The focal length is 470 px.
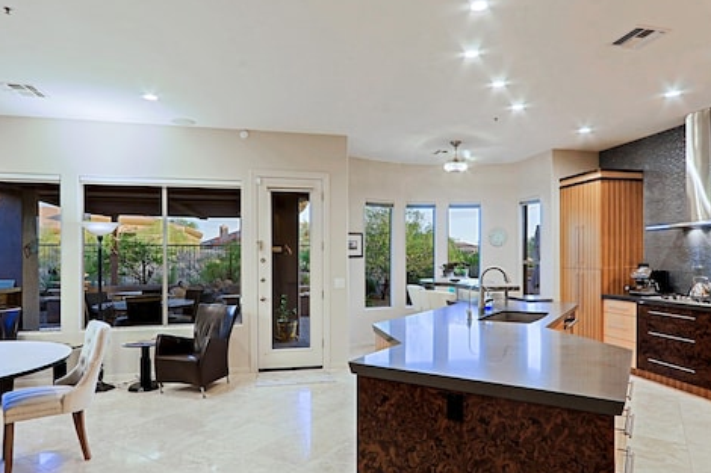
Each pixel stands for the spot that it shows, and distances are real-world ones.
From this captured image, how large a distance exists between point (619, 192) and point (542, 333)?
13.6 feet

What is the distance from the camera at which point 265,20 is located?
123 inches

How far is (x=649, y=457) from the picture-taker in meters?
3.11

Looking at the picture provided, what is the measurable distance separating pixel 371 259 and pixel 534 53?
4.77 metres

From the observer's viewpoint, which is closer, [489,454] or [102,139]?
[489,454]

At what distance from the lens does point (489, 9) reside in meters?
2.90

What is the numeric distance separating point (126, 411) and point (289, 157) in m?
3.26

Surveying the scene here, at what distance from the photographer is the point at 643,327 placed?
5022 mm

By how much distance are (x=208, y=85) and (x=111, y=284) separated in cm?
281

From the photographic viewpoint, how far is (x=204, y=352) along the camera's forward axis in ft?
15.8

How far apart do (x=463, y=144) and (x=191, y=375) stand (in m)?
4.47

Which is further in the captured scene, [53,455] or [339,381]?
[339,381]

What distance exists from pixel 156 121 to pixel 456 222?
15.9ft

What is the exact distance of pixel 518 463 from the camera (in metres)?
1.60

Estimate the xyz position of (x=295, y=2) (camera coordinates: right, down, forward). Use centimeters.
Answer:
(-35, -141, 290)

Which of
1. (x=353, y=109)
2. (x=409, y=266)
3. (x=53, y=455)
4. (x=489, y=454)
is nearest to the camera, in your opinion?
(x=489, y=454)

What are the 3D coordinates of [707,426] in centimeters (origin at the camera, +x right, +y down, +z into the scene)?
(292, 158, 364)

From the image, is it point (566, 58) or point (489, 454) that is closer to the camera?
point (489, 454)

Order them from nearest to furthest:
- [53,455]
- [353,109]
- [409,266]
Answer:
[53,455]
[353,109]
[409,266]

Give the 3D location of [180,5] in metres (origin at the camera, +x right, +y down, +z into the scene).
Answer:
(-1.06, -1.41, 2.98)

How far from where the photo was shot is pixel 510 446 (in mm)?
1617

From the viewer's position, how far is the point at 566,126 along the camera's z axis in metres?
5.44

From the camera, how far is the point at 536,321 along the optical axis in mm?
3299
